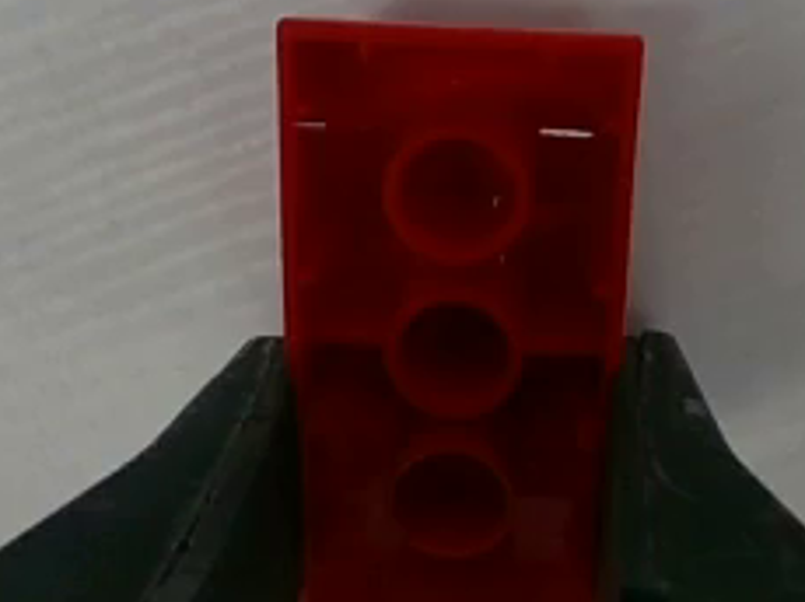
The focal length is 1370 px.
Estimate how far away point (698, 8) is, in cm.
13.3
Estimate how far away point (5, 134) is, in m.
0.14
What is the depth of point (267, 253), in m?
0.15
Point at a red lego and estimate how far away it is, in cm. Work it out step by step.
Pixel: (460, 159)
Edge pixels: (290, 326), (622, 340)
Apparent size = sqrt((622 - 290)^2 + (340 - 326)^2) = 332 px
Physical size ≈ 3.2 cm
Depth = focal length * physical size / apparent size = 1370 * 3.2 / 332 = 13.2 cm
